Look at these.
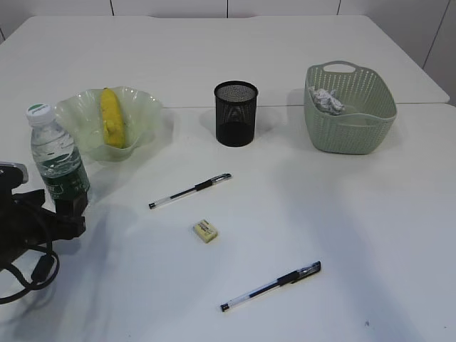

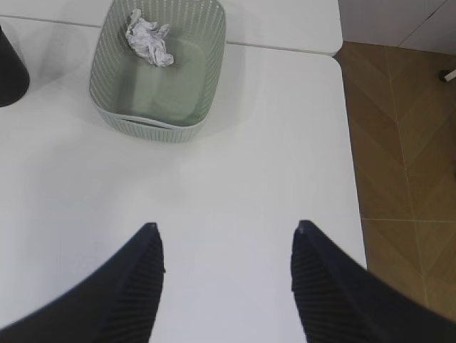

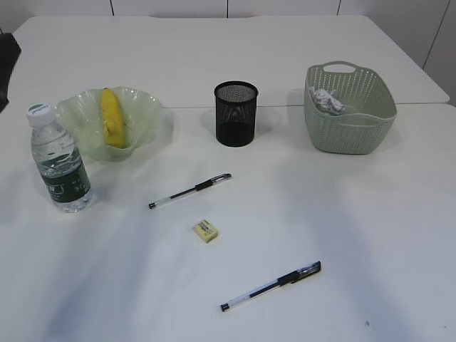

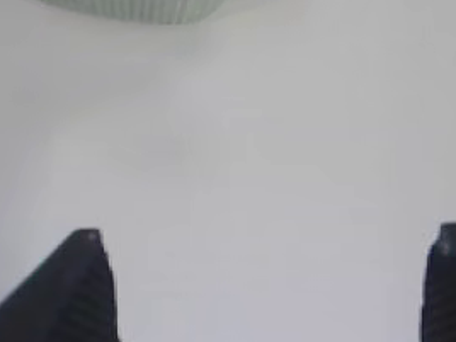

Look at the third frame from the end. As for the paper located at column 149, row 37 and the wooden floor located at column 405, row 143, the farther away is the wooden floor.
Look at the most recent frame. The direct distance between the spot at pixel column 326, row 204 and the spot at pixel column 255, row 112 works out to 6.8 cm.
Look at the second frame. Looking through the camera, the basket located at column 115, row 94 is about 50.0 cm away.
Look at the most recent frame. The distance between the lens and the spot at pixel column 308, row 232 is 48.5 cm.
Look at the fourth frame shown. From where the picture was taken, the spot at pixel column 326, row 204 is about 48.9 cm away.
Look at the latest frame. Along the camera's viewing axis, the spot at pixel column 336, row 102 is 50.2 cm out.
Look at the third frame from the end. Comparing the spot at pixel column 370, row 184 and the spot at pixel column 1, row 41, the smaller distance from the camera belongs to the spot at pixel column 1, row 41.
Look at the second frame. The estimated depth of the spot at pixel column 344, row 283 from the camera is 7.9 cm.
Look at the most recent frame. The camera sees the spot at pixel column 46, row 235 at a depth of 47.0 cm.
